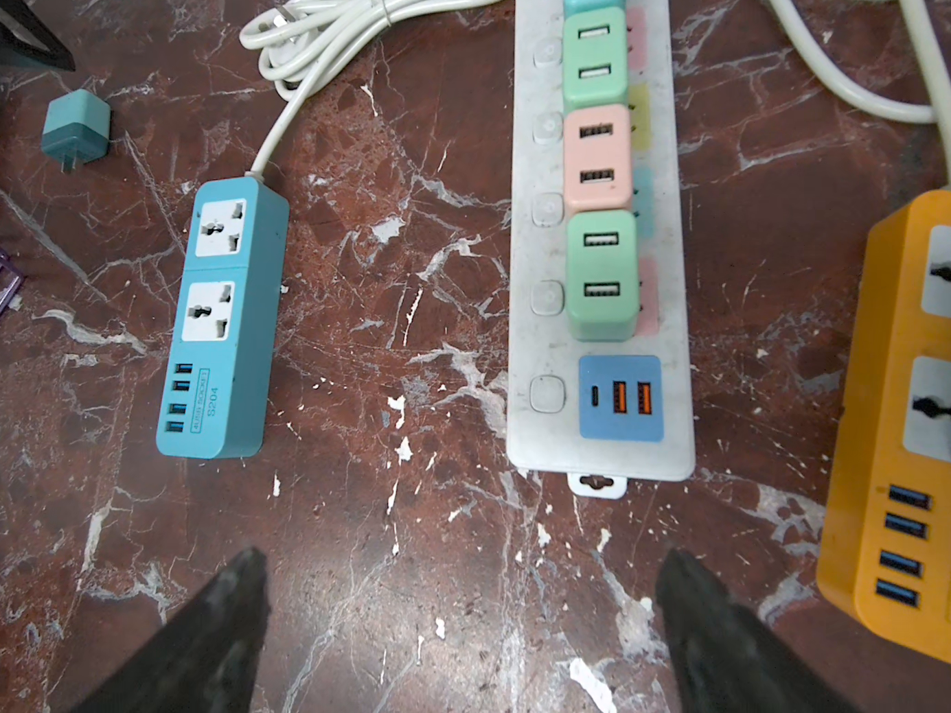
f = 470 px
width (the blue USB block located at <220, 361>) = 5.7 centimetres
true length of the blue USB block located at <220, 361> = 15.8 centimetres
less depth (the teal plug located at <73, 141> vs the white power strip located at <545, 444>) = the white power strip
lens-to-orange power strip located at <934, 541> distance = 16.3 centimetres
